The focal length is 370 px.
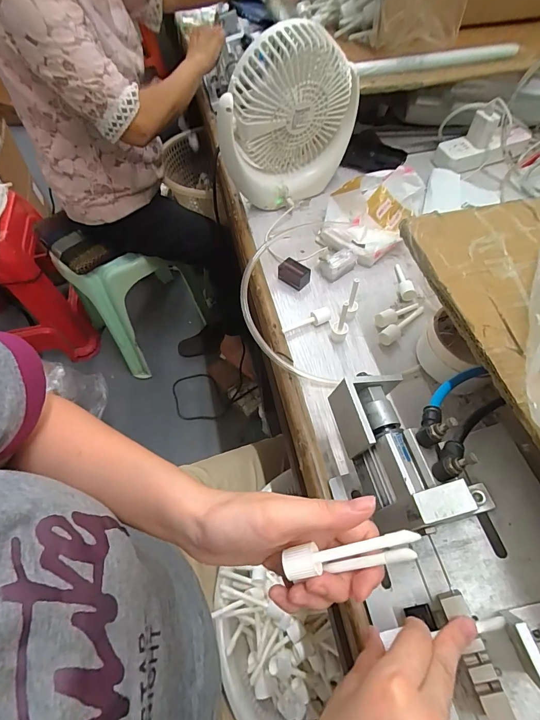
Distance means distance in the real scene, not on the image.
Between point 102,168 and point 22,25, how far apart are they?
0.245 metres

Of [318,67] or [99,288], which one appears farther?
[99,288]

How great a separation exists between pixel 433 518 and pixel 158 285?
1.391 meters

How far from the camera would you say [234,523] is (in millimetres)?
211

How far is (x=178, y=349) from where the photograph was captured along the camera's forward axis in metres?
1.312

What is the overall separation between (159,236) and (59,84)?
32.1 centimetres

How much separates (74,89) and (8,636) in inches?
28.46

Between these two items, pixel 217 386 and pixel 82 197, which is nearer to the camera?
pixel 82 197

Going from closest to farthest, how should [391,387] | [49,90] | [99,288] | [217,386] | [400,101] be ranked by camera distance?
[391,387] < [49,90] < [400,101] < [99,288] < [217,386]

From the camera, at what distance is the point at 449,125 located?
0.650m

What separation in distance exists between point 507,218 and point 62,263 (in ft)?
3.138

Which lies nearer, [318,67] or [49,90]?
[318,67]

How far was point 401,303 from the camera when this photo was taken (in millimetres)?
479

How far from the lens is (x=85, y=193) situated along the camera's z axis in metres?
0.792

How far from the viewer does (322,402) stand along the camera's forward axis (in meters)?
0.409

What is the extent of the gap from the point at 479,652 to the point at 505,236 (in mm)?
326

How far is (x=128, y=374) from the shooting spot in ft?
4.250

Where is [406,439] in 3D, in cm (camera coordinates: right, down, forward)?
(10.7, 6.2, 28.9)

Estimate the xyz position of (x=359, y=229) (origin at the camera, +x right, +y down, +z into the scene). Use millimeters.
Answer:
(119, -174, 489)

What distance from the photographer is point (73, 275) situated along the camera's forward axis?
3.038ft

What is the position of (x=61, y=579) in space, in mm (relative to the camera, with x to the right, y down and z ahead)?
(-108, 113, 192)

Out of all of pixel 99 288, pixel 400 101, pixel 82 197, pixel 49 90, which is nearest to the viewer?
pixel 49 90

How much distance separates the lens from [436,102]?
69.7 centimetres
